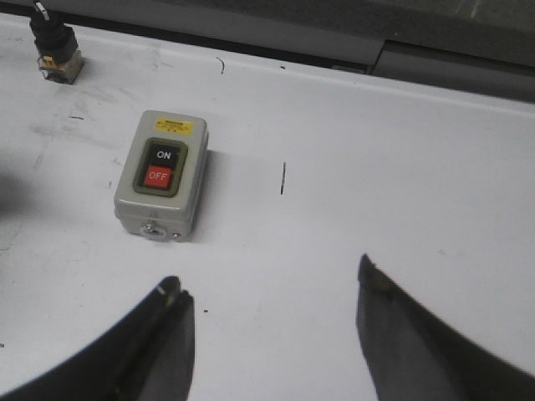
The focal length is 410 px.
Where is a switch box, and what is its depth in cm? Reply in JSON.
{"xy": [156, 195], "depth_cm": 30.7}
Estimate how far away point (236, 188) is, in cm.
38.1
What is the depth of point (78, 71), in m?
0.427
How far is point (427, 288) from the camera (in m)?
0.352
